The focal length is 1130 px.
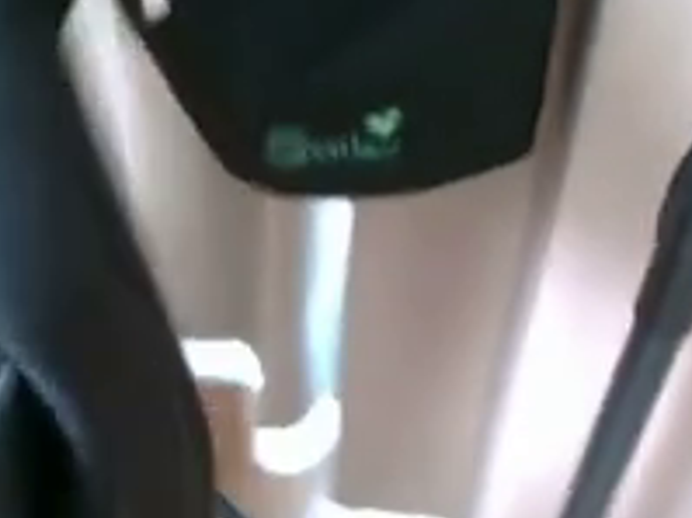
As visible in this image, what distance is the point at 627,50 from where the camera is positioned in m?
0.631

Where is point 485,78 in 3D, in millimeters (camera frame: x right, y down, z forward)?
(79, -99, 635)

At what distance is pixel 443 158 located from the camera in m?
0.674

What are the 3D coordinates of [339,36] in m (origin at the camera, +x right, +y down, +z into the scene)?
(-0.002, -0.116, 0.613)

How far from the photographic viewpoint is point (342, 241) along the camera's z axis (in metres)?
0.959

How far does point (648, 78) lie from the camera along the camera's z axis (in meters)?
0.636

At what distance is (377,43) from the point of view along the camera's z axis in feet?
2.019

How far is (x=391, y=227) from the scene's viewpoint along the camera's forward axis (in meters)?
0.896

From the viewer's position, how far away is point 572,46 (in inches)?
25.47

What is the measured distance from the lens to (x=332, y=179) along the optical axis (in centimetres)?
68.4

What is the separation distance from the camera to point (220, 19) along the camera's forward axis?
0.607 m

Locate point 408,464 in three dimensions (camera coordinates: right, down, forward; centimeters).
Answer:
(6.5, 20.7, 110.8)
